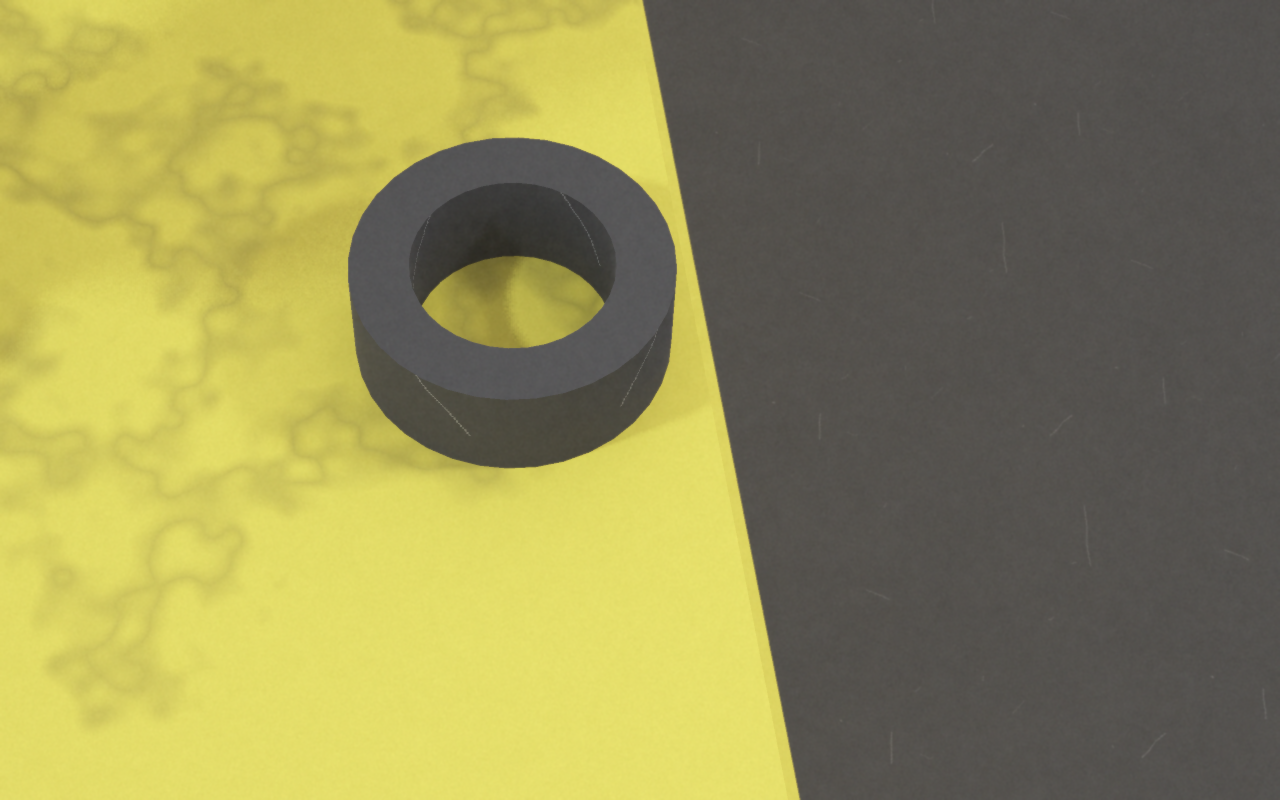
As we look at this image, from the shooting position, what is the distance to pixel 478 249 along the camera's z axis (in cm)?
39.2

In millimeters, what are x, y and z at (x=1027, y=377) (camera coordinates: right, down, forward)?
(189, -11, 1173)

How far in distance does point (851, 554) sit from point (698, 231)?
0.654 ft

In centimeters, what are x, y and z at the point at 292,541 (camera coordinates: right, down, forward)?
(-5.3, 2.1, 36.4)

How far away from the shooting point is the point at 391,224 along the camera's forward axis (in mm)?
375

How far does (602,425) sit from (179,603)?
0.069 meters

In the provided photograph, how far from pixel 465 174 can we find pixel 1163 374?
2.772 ft

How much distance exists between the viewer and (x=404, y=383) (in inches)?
14.31

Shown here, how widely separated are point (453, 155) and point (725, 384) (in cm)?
78.5

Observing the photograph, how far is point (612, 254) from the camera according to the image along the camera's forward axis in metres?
0.376

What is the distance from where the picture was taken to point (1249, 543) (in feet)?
3.688

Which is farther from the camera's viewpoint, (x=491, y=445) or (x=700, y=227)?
(x=700, y=227)

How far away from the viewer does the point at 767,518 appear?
3.684 ft

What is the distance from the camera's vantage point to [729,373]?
45.99 inches

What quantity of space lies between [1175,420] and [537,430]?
84.3 cm

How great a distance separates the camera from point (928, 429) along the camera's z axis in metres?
1.154

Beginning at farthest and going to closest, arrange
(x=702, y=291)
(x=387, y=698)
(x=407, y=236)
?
(x=702, y=291) → (x=407, y=236) → (x=387, y=698)

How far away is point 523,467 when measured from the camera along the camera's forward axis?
37.3 centimetres

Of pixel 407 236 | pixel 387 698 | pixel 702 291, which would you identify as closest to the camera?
pixel 387 698

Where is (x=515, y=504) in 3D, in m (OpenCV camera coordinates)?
(-0.019, 0.016, 0.369)

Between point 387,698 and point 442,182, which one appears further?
point 442,182

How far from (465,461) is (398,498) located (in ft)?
0.040
